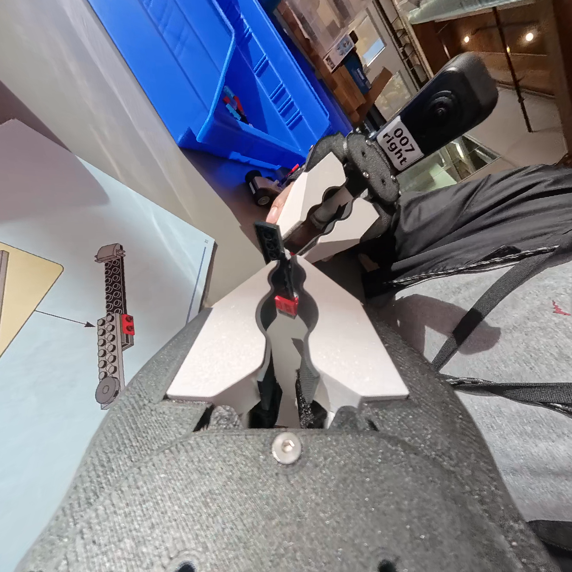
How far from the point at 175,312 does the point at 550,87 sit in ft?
20.032

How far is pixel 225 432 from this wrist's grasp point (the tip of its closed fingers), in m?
0.111

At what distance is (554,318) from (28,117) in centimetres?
43.8

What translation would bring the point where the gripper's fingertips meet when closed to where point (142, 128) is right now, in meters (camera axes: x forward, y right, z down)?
(0.053, -0.123, -0.119)

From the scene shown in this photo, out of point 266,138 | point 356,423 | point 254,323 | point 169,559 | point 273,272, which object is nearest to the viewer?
point 169,559

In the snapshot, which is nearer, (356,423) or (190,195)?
(356,423)

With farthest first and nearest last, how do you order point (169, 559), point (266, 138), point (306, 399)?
point (266, 138) → point (306, 399) → point (169, 559)

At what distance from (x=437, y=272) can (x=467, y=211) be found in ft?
0.366

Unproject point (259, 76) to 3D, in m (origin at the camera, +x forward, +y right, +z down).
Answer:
(0.360, -0.040, -0.314)

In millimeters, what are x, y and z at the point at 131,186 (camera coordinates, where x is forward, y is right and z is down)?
(169, -109, -70)

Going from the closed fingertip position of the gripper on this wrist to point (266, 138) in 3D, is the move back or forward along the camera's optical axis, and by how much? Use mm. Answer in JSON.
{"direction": "forward", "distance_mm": 113}

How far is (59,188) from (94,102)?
9.8cm

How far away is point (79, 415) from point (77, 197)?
4.59 inches

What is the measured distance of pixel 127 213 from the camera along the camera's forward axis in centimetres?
15.6

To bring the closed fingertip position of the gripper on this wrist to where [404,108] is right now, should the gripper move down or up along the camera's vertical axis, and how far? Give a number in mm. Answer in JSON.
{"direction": "up", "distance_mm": 124}

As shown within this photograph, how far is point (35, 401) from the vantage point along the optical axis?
0.090m

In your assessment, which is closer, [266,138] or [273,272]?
[273,272]

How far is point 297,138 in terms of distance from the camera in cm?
35.9

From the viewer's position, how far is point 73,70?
17.9cm

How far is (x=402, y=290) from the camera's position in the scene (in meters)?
0.369

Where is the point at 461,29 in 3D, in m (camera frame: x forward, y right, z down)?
(4.856, 3.547, -5.187)

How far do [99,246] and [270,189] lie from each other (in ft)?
0.640

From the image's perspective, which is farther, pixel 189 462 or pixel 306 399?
pixel 306 399

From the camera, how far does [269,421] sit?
159 millimetres

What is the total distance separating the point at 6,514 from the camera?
74 mm

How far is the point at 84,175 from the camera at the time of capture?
147mm

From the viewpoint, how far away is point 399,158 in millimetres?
221
